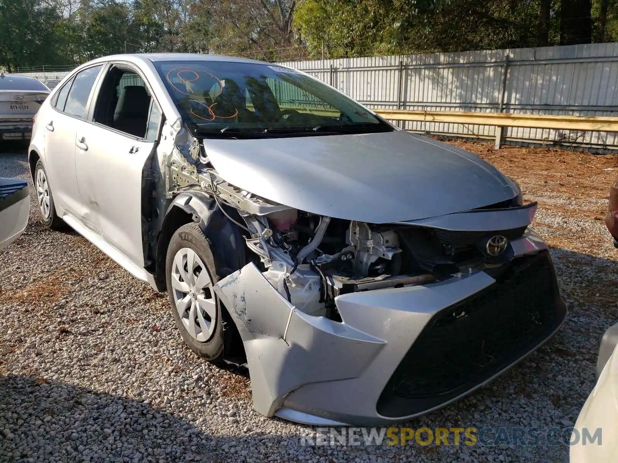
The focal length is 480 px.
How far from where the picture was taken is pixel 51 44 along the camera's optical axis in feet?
133

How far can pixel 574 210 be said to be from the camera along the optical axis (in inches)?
231

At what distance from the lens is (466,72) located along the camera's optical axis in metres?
12.3

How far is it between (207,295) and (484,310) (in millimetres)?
1472

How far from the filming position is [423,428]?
2383mm

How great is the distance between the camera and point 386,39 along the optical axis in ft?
47.6

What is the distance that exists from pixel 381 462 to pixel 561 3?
1350cm

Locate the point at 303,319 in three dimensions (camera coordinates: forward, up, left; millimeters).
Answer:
(2102, -387, 23)

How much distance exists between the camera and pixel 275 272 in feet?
7.48

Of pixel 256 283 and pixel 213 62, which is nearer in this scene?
pixel 256 283

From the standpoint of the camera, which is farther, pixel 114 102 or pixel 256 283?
pixel 114 102

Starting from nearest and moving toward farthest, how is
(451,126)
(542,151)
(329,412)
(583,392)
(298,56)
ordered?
(329,412) < (583,392) < (542,151) < (451,126) < (298,56)

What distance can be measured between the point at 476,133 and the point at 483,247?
1053 centimetres

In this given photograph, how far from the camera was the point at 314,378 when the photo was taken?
2170 mm

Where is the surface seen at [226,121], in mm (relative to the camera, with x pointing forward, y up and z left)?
(3123, 716, 537)

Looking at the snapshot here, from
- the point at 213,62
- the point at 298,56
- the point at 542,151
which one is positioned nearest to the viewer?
the point at 213,62

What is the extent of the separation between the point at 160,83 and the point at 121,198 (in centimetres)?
83

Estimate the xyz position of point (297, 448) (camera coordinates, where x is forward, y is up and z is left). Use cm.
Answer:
(225, -102, 5)

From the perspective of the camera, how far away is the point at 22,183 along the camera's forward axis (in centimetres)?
297

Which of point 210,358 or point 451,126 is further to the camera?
point 451,126

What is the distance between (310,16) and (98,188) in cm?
1779

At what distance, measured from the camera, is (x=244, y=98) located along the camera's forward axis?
3396mm

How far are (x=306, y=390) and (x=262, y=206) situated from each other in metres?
0.88
